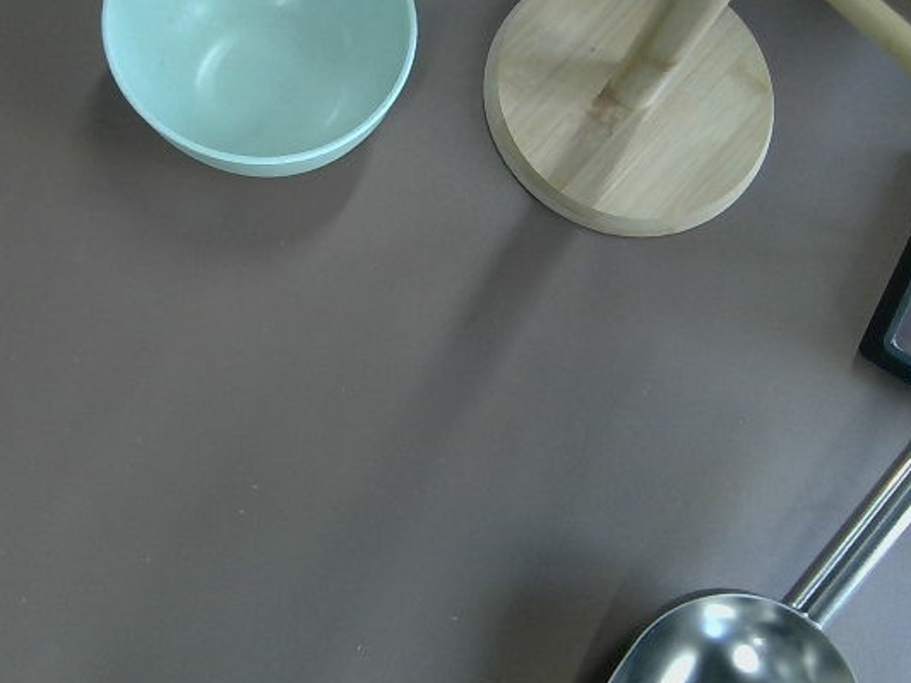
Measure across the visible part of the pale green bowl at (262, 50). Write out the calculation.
Physical span ≈ 12.9 cm
Edges: (107, 55), (413, 55)
Span in the image = 413 - 107 = 306 px
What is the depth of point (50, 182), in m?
0.376
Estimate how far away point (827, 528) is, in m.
0.370
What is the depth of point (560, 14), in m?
0.406
